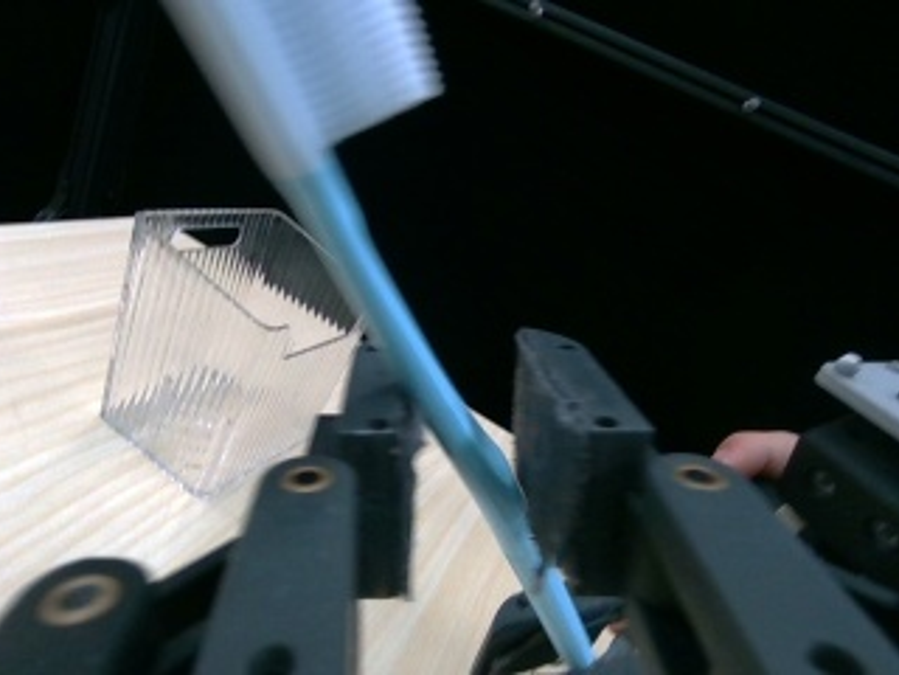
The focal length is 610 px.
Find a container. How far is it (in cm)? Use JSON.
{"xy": [214, 338], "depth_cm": 27.3}
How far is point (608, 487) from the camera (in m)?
0.076
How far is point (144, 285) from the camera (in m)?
0.284
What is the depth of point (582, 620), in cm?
14.7
